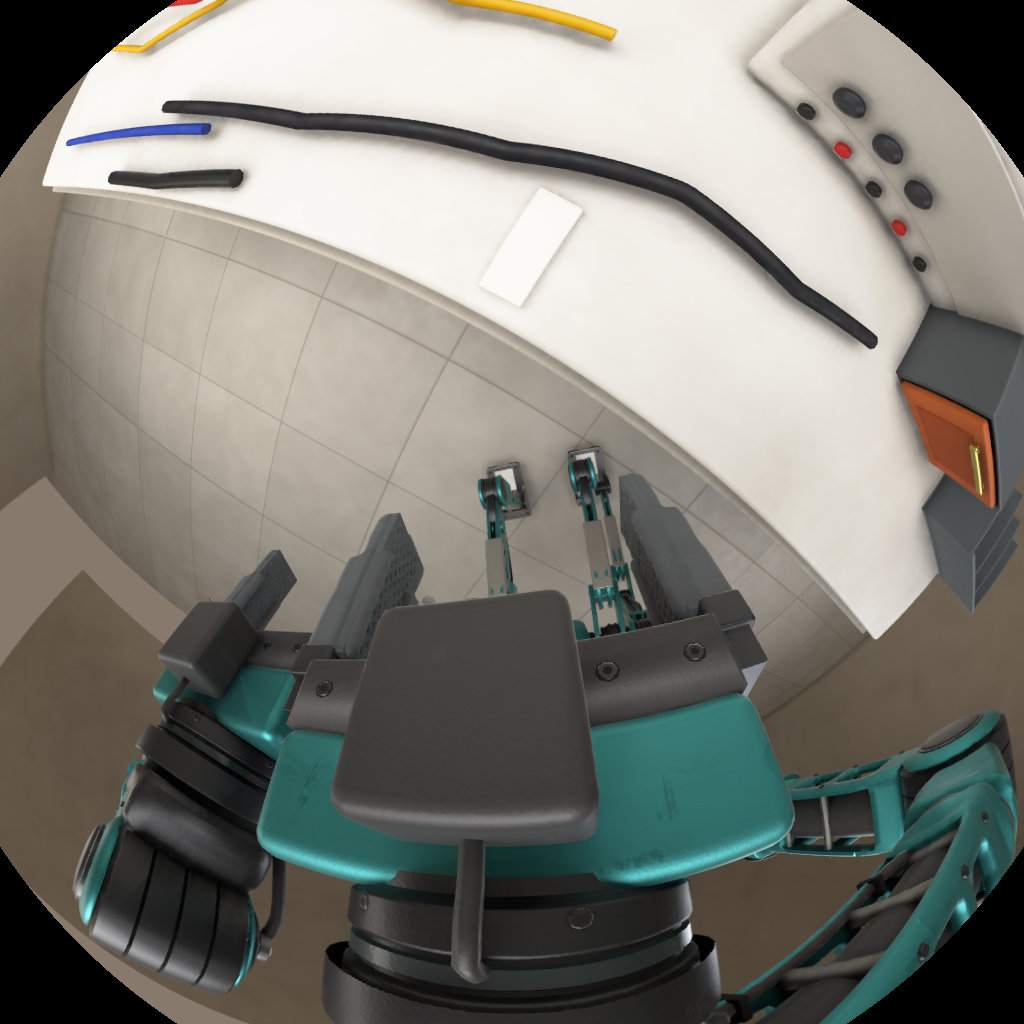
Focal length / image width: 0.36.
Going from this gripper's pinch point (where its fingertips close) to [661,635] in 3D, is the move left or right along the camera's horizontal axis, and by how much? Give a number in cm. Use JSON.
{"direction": "right", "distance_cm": 3.0}

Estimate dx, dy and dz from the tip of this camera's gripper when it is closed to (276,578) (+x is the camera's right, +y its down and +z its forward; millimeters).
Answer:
(-157, 40, 51)

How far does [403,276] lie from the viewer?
1.104ft

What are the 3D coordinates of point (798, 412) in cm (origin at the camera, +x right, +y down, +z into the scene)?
(34.3, -11.9, 33.7)

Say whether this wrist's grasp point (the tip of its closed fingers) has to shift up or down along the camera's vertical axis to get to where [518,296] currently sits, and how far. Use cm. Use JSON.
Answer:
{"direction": "up", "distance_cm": 20.5}

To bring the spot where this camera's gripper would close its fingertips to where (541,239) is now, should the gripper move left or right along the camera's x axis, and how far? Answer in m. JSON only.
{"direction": "right", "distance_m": 0.027}

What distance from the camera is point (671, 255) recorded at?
0.895ft

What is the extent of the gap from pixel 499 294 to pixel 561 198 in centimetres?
11.5

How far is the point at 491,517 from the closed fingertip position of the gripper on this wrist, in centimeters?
62.6

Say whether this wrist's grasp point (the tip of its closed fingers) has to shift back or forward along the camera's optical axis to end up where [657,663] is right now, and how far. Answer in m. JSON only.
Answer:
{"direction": "back", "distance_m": 0.096}

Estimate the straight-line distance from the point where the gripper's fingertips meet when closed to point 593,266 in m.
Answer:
0.279

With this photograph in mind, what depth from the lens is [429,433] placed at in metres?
1.200

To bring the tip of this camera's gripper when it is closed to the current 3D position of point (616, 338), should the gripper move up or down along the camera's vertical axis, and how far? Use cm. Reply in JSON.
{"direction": "up", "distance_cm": 17.3}

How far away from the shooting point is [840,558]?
44.0cm

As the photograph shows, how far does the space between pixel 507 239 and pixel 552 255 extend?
4.4 cm

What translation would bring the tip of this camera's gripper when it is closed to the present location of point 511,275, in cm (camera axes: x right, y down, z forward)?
(-0.1, -22.3, 13.6)

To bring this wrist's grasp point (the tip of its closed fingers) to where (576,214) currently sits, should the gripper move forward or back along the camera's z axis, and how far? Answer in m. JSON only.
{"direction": "forward", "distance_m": 0.100}

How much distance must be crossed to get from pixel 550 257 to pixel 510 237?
42 mm

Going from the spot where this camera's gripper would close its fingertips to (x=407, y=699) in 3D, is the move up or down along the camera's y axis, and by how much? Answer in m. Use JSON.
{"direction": "down", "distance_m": 0.020}

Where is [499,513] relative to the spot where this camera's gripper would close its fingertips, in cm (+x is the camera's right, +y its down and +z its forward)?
(-2.7, -0.1, 64.1)
